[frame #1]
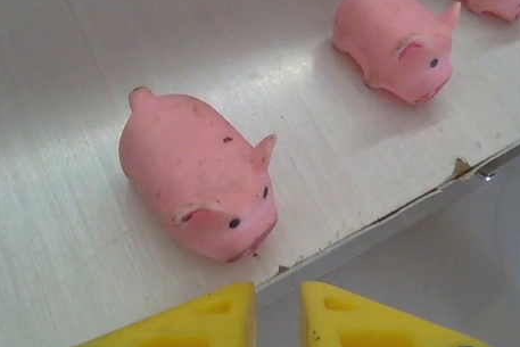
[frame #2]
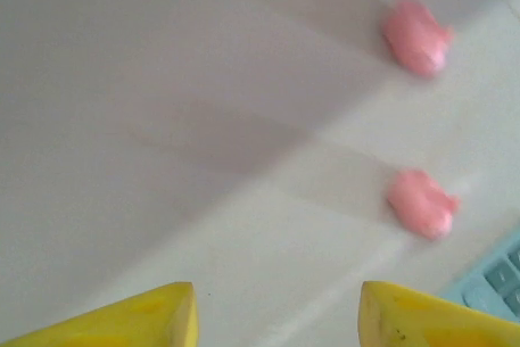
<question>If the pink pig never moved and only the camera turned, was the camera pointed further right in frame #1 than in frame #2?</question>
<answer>yes</answer>
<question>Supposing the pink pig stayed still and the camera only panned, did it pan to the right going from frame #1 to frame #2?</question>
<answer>no</answer>
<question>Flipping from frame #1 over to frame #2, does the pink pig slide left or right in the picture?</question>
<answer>right</answer>
